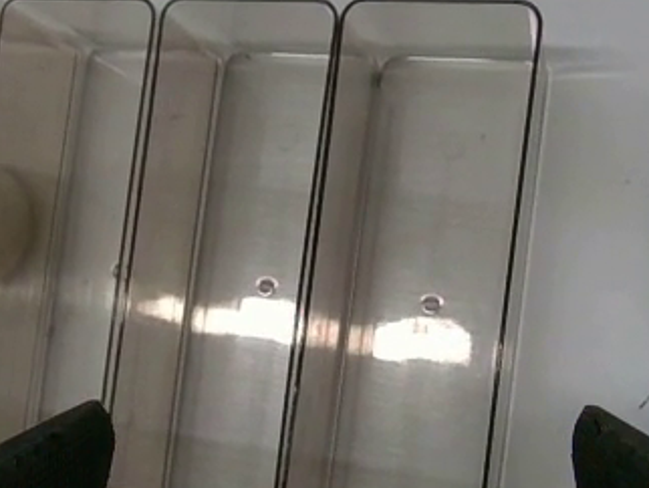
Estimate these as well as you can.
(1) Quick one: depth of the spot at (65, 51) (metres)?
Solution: ~0.429 m.
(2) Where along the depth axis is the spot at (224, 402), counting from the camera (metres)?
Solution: ~0.375 m.
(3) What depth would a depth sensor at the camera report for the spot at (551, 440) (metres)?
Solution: ~0.328 m.
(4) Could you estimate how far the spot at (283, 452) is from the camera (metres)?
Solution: ~0.307 m.
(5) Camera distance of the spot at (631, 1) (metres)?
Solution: ~0.343 m.
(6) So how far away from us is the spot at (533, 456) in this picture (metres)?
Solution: ~0.329 m.
